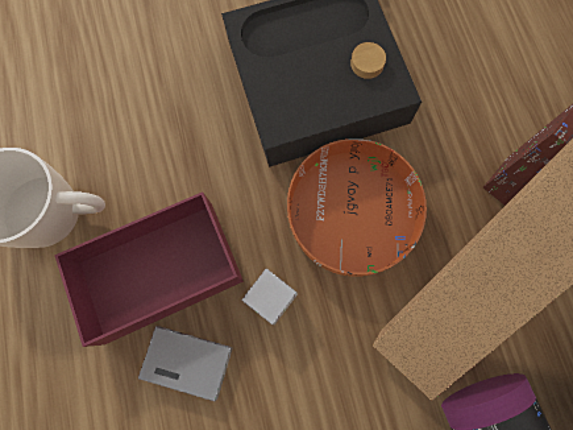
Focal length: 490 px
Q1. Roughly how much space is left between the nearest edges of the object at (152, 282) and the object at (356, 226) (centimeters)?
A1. 6 cm

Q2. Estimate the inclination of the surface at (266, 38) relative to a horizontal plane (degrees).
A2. 0 deg

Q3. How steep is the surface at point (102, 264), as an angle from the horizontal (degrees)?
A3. 0 deg

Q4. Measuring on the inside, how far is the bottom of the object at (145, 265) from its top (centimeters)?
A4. 4 cm

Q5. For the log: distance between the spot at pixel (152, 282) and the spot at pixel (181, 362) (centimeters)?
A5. 7 cm

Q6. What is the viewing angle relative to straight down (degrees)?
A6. 13 deg

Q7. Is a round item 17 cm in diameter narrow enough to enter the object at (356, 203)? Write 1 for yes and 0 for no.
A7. 0

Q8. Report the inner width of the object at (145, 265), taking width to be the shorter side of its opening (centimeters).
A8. 7 cm

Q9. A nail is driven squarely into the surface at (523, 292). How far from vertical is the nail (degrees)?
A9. 40 deg

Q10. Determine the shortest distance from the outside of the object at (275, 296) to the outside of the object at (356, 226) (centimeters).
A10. 3 cm

